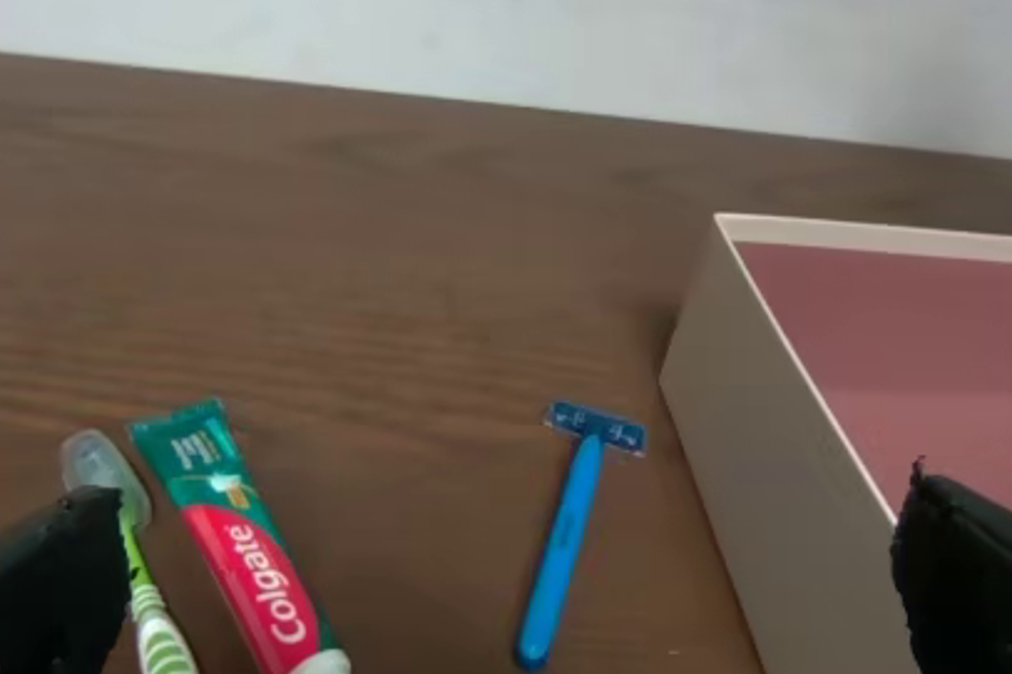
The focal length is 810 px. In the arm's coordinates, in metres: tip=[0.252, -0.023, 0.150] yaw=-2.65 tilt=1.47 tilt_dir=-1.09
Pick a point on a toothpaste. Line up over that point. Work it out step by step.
Toothpaste: pixel (187, 448)
Going straight down, the gripper lands: below the image
Offset right in the image ≈ -0.085 m
Offset up in the image ≈ 0.138 m
Image right, in the arm's axes = (cos(yaw), sin(yaw)) = (cos(-2.65), sin(-2.65)) = (-0.882, -0.472)
Image up, in the arm's axes = (-sin(yaw), cos(yaw)) = (0.472, -0.882)
Move = offset right × image right + offset up × image up = -0.085 × (-0.882, -0.472) + 0.138 × (0.472, -0.882) = (0.140, -0.082) m
Target = tip + move = (0.252, -0.023) + (0.140, -0.082) = (0.392, -0.105) m
Distance to move = √(0.140² + (-0.082)²) = 0.162 m
Already lined up (within 0.02 m)? 0.162 ≥ 0.02, so no
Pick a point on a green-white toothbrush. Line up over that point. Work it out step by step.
Green-white toothbrush: pixel (95, 463)
Going straight down, the gripper lands: below the image
Offset right in the image ≈ -0.108 m
Offset up in the image ≈ 0.119 m
Image right, in the arm's axes = (cos(yaw), sin(yaw)) = (cos(-2.65), sin(-2.65)) = (-0.882, -0.472)
Image up, in the arm's axes = (-sin(yaw), cos(yaw)) = (0.472, -0.882)
Move = offset right × image right + offset up × image up = -0.108 × (-0.882, -0.472) + 0.119 × (0.472, -0.882) = (0.151, -0.054) m
Target = tip + move = (0.252, -0.023) + (0.151, -0.054) = (0.403, -0.077) m
Distance to move = √(0.151² + (-0.054)²) = 0.160 m
Already lined up (within 0.02 m)? 0.160 ≥ 0.02, so no
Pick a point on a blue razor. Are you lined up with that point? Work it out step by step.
Blue razor: pixel (602, 431)
Going straight down, the gripper lands: below the image
Offset right in the image ≈ 0.071 m
Offset up in the image ≈ 0.177 m
Image right, in the arm's axes = (cos(yaw), sin(yaw)) = (cos(-2.65), sin(-2.65)) = (-0.882, -0.472)
Image up, in the arm's axes = (-sin(yaw), cos(yaw)) = (0.472, -0.882)
Move = offset right × image right + offset up × image up = 0.071 × (-0.882, -0.472) + 0.177 × (0.472, -0.882) = (0.021, -0.190) m
Target = tip + move = (0.252, -0.023) + (0.021, -0.190) = (0.273, -0.213) m
Distance to move = √(0.021² + (-0.190)²) = 0.191 m
Lined up (within 0.02 m)? 0.191 ≥ 0.02, so no
